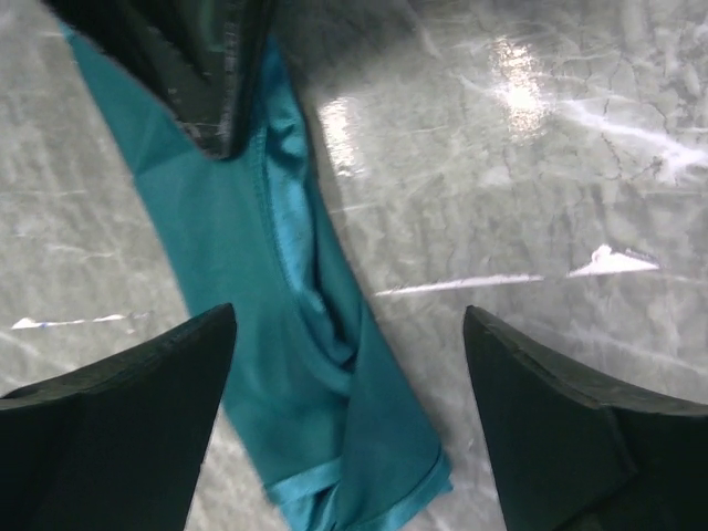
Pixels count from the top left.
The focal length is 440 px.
In a straight line, how far is the cloth at (333, 426) from the fingertips?
[1] 2.4 inches
[2] 1.1 inches
[3] 1.6 inches
Answer: [1] 2.4 inches
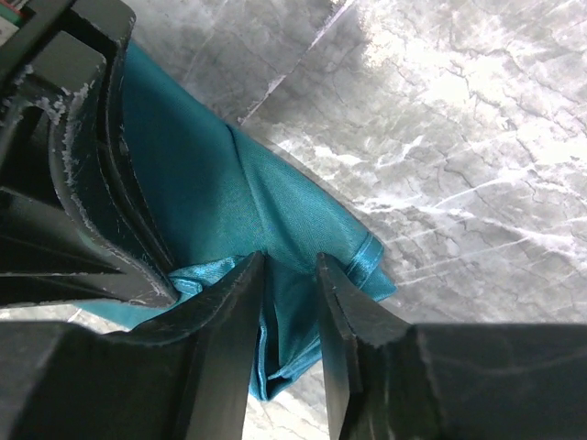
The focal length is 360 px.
In a straight line, how far is the cloth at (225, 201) from the fingertips?
[1] 1.4 inches
[2] 6.0 inches
[3] 0.7 inches
[4] 2.9 inches
Answer: [1] 1.4 inches
